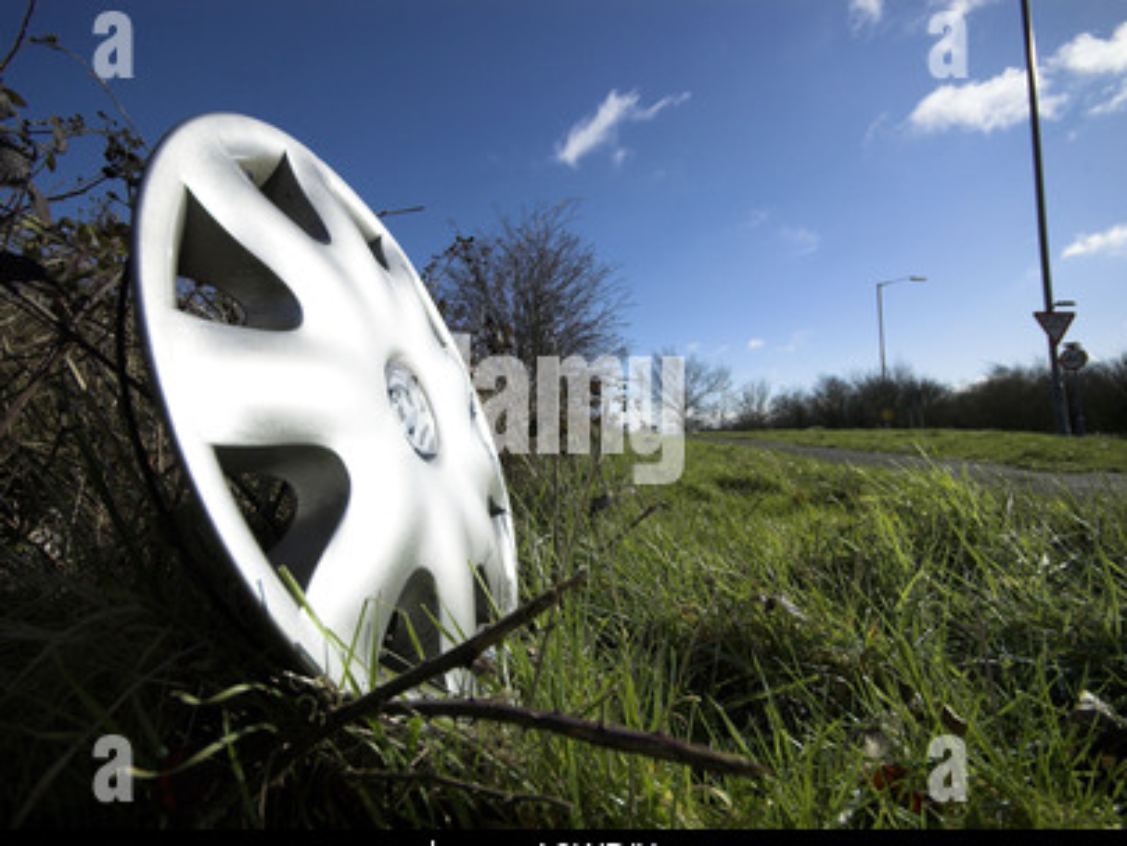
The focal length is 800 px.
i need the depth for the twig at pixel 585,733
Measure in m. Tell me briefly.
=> About 0.493m from the camera.
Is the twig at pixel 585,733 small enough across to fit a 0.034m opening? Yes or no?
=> yes
